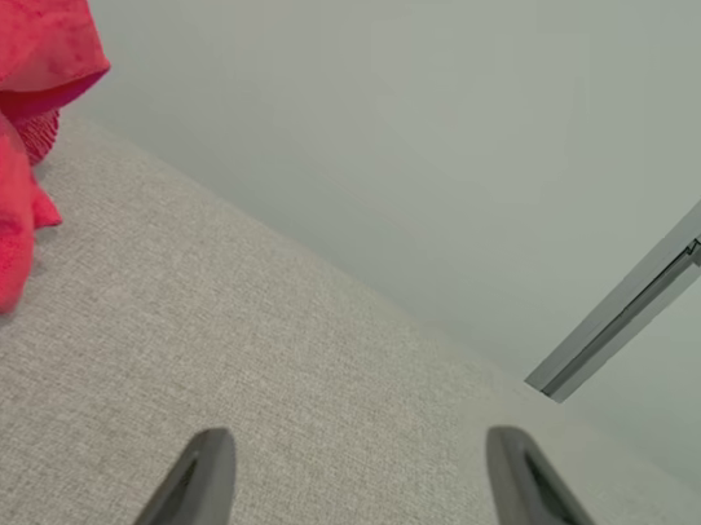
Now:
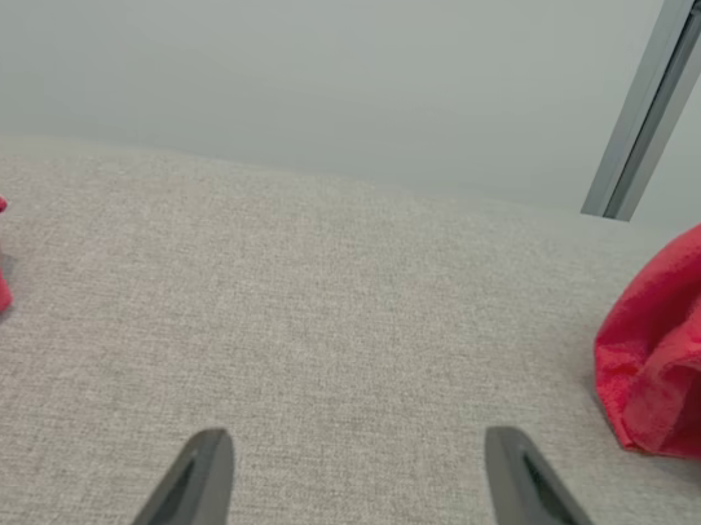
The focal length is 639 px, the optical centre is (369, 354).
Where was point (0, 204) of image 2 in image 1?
[54, 219]
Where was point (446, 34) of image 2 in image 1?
[481, 181]
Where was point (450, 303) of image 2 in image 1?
[418, 458]
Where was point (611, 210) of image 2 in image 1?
[550, 388]
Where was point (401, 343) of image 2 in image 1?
[368, 487]
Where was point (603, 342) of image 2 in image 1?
out of view
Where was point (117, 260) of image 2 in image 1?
[138, 304]
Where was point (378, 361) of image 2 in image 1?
[344, 499]
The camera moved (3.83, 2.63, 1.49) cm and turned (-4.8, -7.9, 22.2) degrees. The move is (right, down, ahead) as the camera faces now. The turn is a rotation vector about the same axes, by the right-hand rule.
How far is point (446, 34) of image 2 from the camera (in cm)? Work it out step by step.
Match in image 1: (481, 181)
Lens distortion: small
Without the rotation = (481, 181) rotated by (4.8, 7.9, -22.2) degrees = (487, 69)
Parallax in x = 487 − 446 = 41 px
Pixels from centre = 487 − 369 = 118 px
Depth = (focal length × move right − pixels from centre × move ahead) ÷ parallax = (639 × 3.83 − 118 × 1.49) ÷ 41 = (2447.37 − 175.82) ÷ 41 = 2271.55 ÷ 41 = 55.4 cm
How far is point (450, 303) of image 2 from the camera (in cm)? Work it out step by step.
Match in image 1: (418, 458)
Lens distortion: small
Without the rotation = (418, 458) rotated by (4.8, 7.9, -22.2) degrees = (531, 363)
Parallax in x = 531 − 450 = 81 px
Pixels from centre = 531 − 369 = 162 px
Depth = (focal length × move right − pixels from centre × move ahead) ÷ parallax = (639 × 3.83 − 162 × 1.49) ÷ 81 = (2447.37 − 241.38) ÷ 81 = 2205.99 ÷ 81 = 27.2 cm
